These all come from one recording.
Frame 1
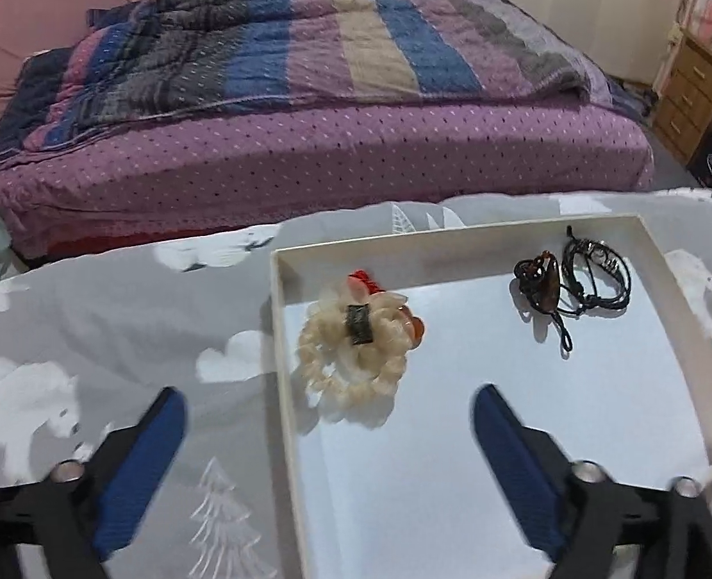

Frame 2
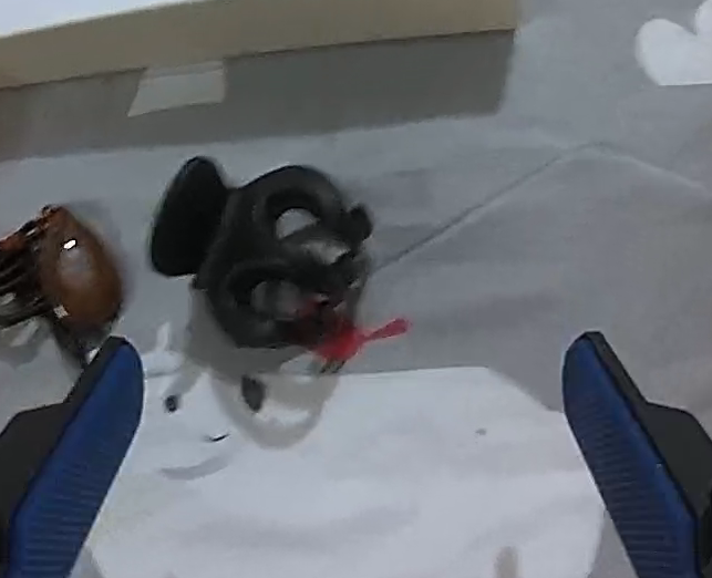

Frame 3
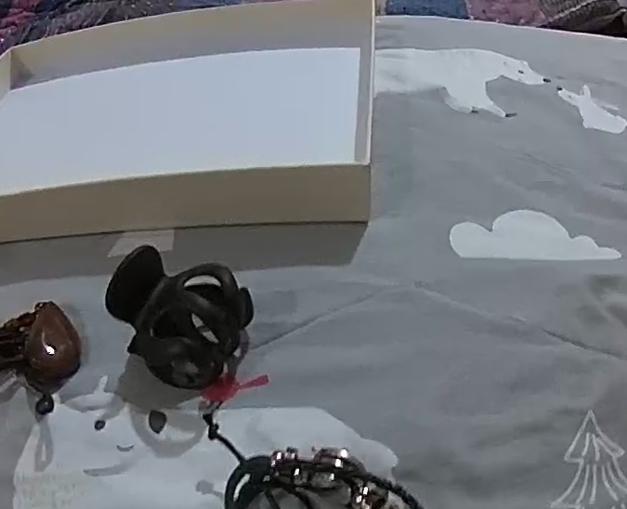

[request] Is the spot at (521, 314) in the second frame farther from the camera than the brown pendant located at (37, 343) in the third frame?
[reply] No
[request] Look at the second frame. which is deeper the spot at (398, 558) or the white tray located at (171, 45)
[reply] The white tray located at (171, 45)
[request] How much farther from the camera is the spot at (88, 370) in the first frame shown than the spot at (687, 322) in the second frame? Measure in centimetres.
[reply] 7.7 centimetres
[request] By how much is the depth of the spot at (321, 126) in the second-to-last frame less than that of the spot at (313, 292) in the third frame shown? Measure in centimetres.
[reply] 4.3 centimetres
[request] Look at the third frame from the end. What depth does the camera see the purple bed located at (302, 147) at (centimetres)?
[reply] About 86.1 centimetres
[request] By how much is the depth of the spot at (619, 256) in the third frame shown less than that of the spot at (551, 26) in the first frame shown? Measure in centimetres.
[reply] 156.8 centimetres
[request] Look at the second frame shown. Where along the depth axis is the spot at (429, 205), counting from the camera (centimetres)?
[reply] About 19.0 centimetres
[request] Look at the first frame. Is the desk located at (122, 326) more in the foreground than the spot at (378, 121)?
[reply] Yes
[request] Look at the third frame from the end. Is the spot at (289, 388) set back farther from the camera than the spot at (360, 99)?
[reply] No
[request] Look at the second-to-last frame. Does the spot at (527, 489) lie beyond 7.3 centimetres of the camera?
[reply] Yes
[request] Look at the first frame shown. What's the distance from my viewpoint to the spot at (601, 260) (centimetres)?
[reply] About 30.1 centimetres
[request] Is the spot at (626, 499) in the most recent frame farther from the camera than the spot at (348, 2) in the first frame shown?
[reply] No
